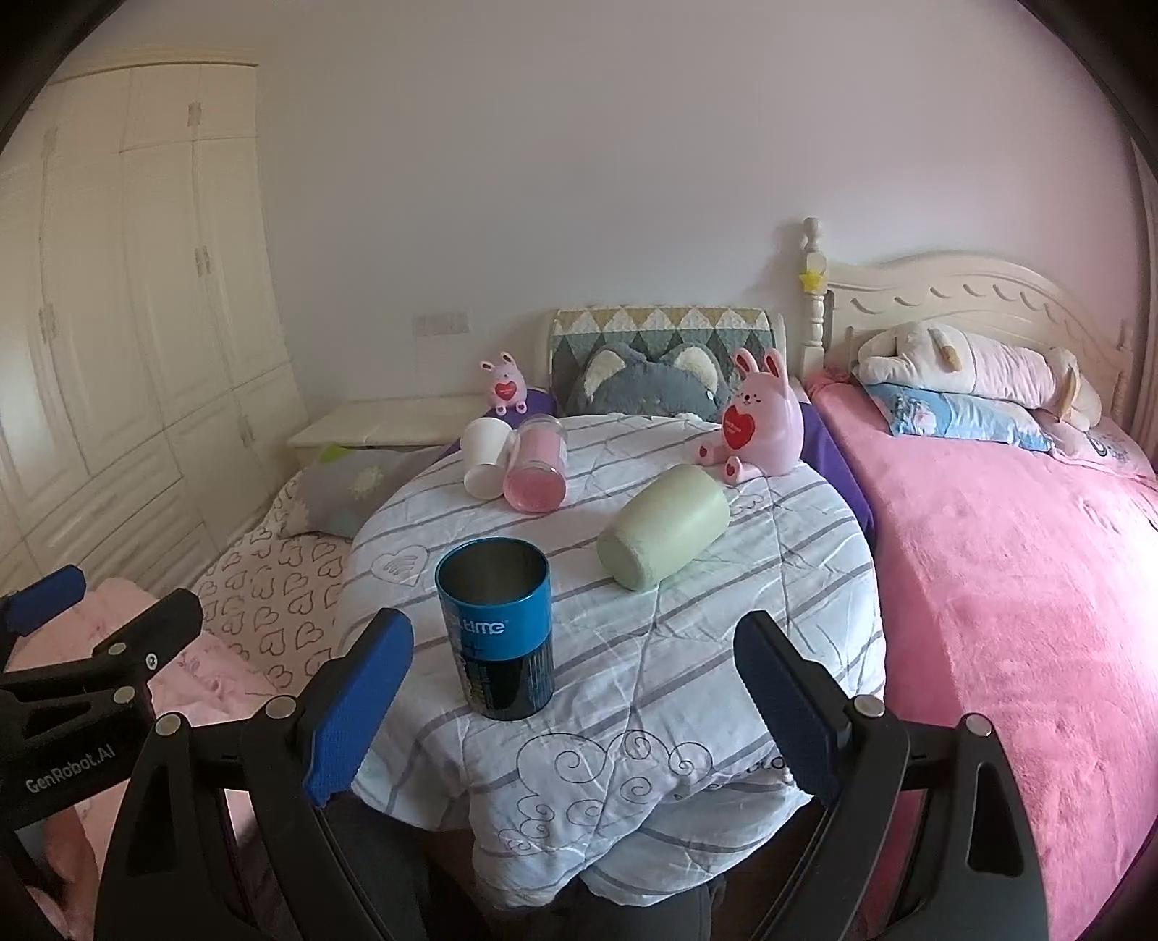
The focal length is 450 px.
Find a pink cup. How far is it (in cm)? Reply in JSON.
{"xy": [536, 472], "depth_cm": 46.4}
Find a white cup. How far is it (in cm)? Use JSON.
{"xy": [488, 439], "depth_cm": 52.9}
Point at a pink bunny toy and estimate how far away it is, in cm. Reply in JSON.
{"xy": [761, 442], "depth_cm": 48.1}
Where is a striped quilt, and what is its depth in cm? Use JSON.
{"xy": [649, 776], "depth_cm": 23.8}
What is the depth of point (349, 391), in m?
1.835
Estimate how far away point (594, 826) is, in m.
0.250
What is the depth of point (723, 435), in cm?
53.2
